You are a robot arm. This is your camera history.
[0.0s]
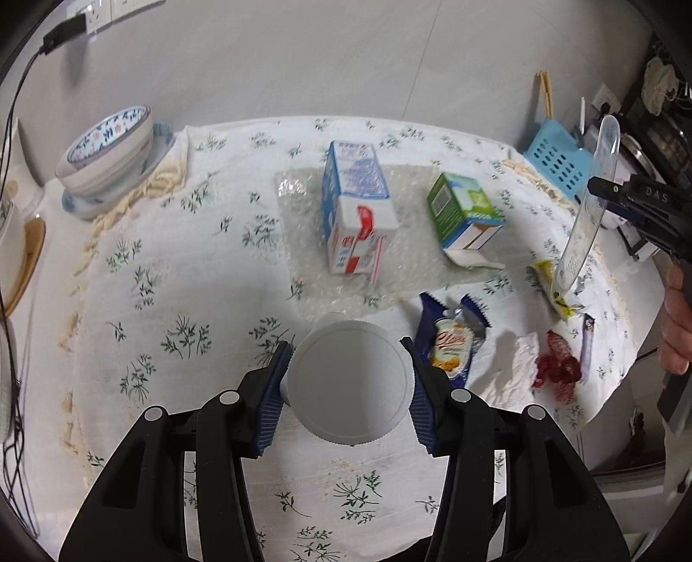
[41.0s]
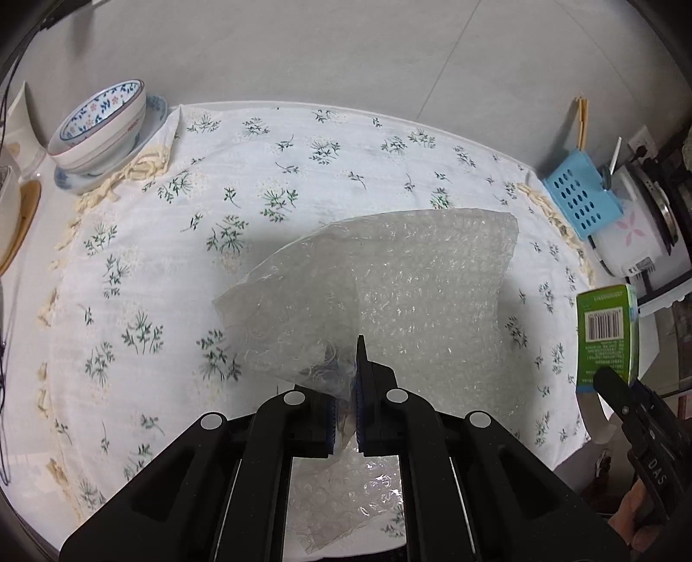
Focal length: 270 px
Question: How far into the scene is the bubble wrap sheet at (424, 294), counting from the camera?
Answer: 17.3 centimetres

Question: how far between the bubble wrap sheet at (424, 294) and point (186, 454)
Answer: 16.0 centimetres

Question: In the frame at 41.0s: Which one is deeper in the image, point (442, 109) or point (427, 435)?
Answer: point (442, 109)

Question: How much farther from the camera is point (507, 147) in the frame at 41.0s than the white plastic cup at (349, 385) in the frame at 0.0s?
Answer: 32.9 centimetres

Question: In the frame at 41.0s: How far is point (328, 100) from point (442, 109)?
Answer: 18.3 centimetres

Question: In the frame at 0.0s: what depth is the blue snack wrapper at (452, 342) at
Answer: 19.1 centimetres

